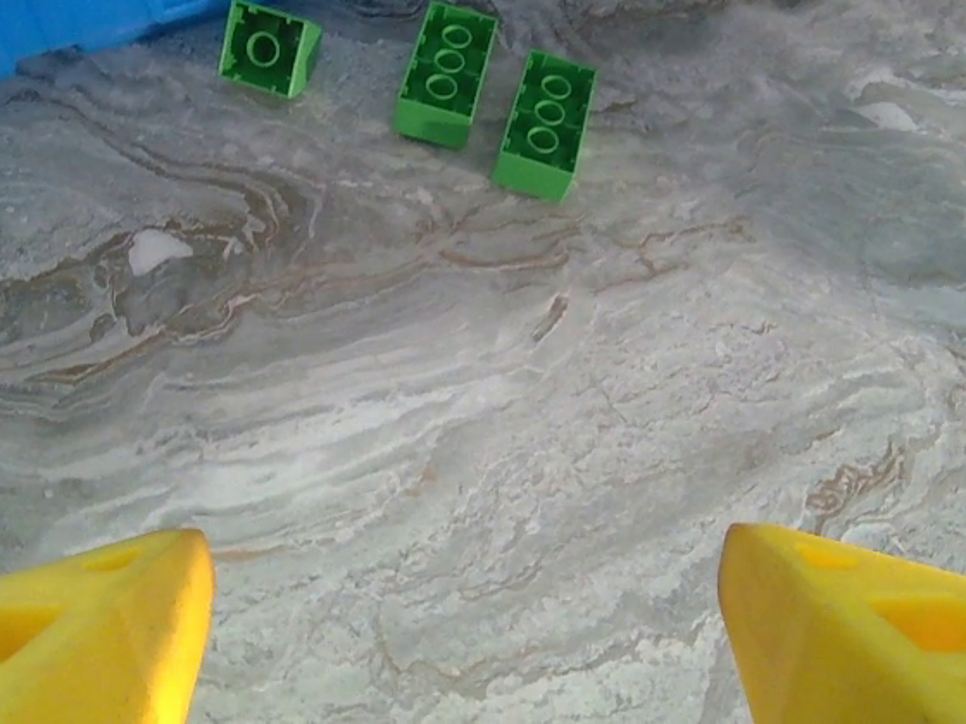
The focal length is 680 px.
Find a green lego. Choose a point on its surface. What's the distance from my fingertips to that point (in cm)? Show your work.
Where the fingertips would meet: at (463, 565), depth ~ 9.3 cm
Green lego: at (439, 95), depth ~ 27.7 cm
Ahead = object depth - fingertip depth = 27.7 - 9.3 = 18.4 cm
Right of the fingertips ~ -0.7 cm
Down from the fingertips ~ -12.3 cm
Total distance = sqrt(ahead**2 + right**2 + down**2) = sqrt(18.4**2 + (-0.7)**2 + (-12.3)**2) = 22.1 cm
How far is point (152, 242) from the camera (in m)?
0.247
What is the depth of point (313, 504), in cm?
21.5
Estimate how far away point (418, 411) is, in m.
0.235
